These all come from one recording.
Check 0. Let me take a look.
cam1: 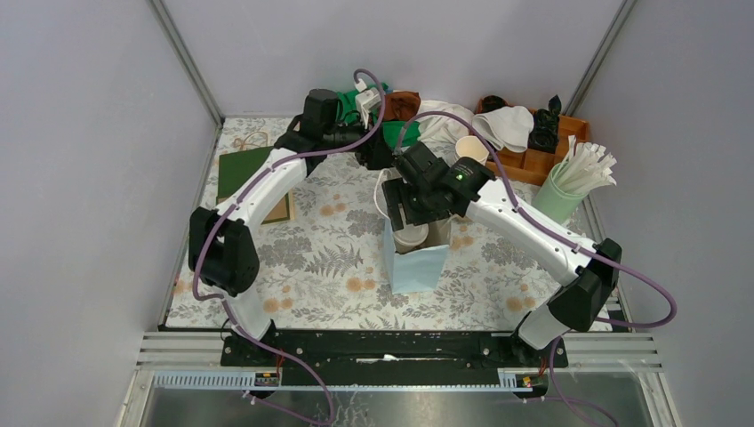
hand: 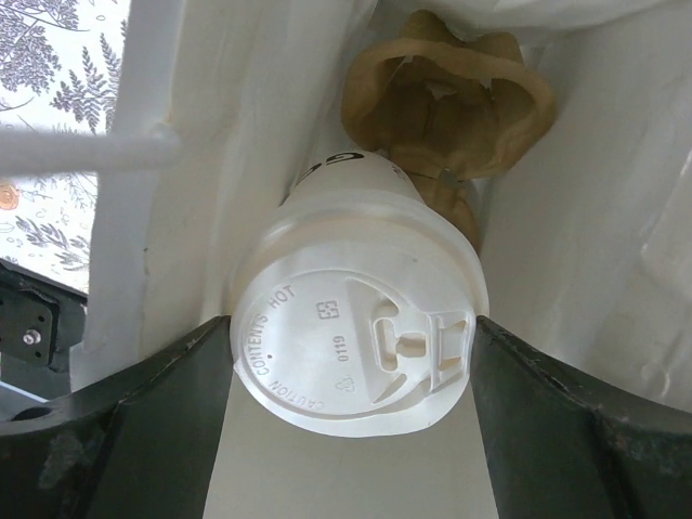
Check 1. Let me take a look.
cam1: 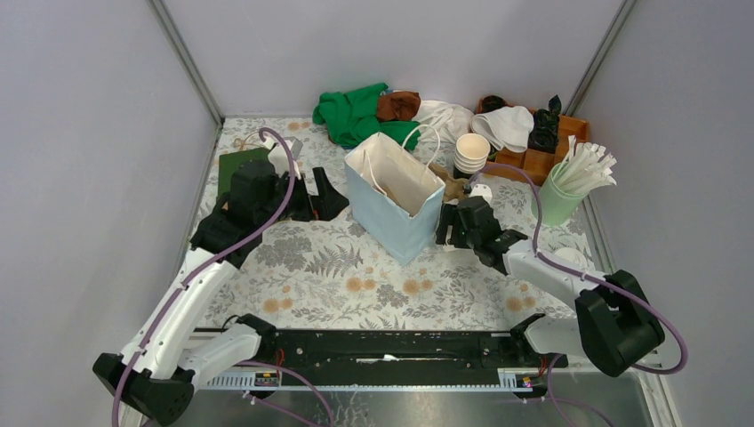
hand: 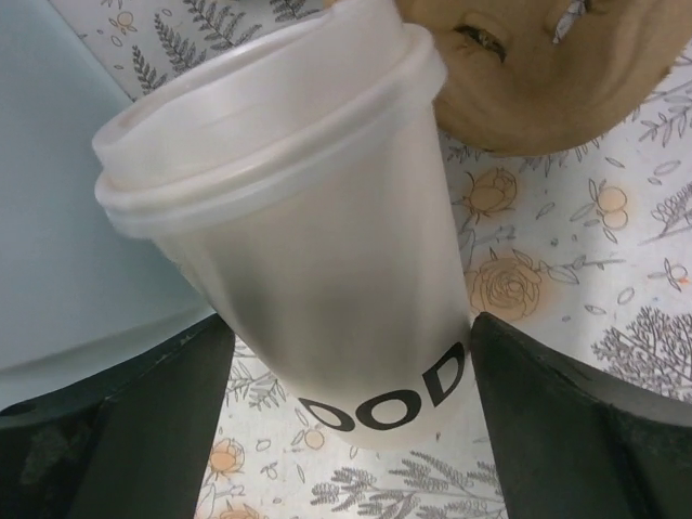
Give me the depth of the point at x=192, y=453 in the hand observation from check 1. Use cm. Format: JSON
{"value_cm": 11.2}

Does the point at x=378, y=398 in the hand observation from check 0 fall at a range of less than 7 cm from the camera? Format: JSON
{"value": false}

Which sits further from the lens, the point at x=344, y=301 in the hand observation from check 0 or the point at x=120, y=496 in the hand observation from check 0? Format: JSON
{"value": "point at x=344, y=301 in the hand observation from check 0"}

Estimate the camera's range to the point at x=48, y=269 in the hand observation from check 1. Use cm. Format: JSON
{"value_cm": 23.9}

